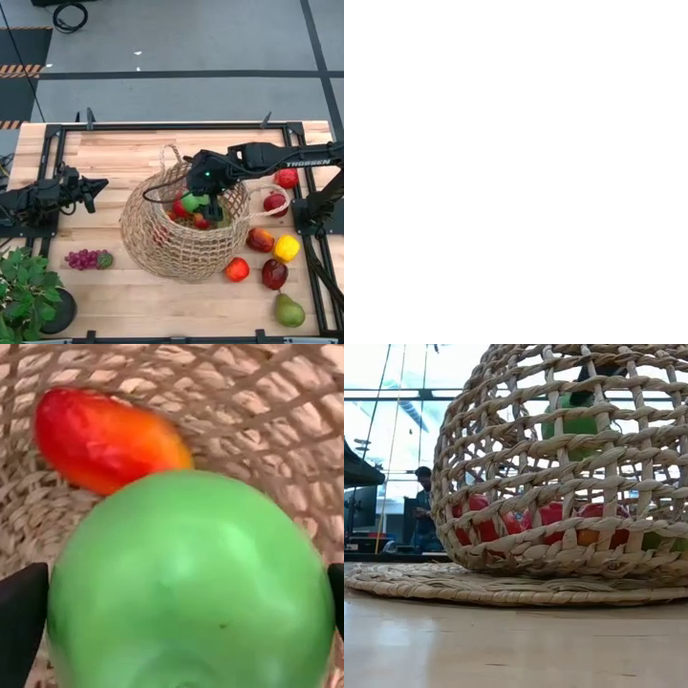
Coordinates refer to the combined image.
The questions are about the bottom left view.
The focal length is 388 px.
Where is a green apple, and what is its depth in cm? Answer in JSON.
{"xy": [190, 597], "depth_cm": 8.2}
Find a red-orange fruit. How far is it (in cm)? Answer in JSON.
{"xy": [105, 441], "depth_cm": 24.2}
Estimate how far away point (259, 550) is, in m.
0.09
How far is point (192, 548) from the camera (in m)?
0.09
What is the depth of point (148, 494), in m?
0.10
